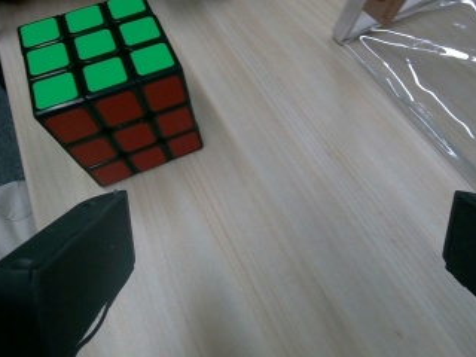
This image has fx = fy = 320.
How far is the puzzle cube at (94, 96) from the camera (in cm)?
11.4
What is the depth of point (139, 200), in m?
0.160
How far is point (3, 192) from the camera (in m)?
0.224
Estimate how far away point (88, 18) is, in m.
0.137
